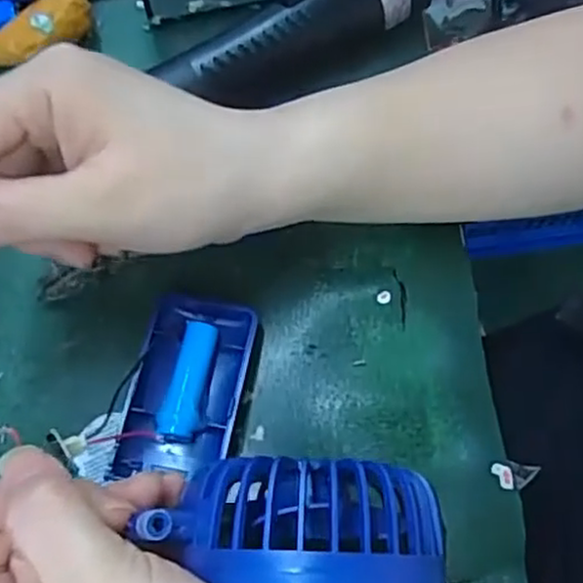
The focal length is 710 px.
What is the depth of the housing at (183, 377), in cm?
30.1
